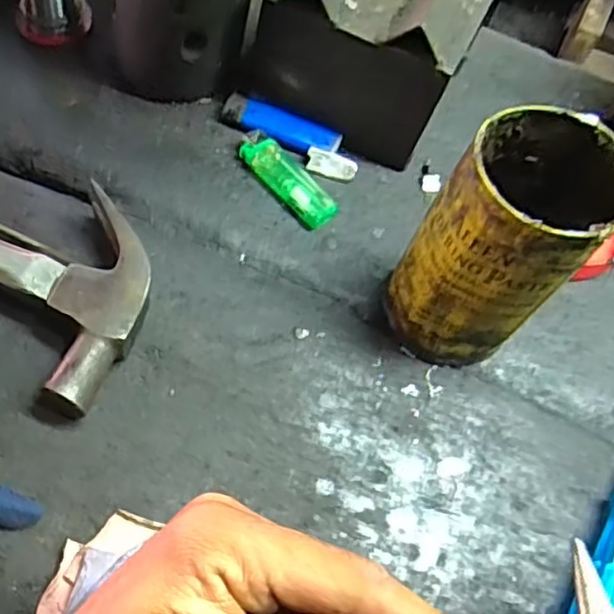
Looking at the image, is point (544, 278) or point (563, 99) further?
point (563, 99)

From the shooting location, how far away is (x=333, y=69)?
0.451m

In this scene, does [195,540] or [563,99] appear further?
[563,99]

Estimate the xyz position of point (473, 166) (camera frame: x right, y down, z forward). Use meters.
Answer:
(0.067, -0.056, 0.331)

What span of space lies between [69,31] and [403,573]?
433 mm

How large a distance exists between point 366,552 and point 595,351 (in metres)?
0.197

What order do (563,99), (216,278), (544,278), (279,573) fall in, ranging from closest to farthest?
(279,573)
(544,278)
(216,278)
(563,99)

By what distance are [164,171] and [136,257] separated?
0.308ft

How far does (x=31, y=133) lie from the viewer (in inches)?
17.50

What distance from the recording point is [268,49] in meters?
0.459

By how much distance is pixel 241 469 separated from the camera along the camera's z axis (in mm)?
339

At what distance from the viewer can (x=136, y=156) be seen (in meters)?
0.445

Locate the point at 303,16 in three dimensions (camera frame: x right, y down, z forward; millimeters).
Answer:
(-11, -163, 438)

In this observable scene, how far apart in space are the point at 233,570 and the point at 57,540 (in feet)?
0.545

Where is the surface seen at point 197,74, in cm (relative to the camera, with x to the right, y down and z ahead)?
(-7.9, -14.7, 46.8)

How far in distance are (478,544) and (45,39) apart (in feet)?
1.476

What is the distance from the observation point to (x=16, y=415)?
0.329m

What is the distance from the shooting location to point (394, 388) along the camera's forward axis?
38.8 cm

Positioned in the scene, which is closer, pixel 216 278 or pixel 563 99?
pixel 216 278

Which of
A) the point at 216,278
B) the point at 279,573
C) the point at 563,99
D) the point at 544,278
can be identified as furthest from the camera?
the point at 563,99

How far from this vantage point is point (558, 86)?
56.2 cm

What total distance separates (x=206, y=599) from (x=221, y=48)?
0.382m

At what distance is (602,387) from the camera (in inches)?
16.70
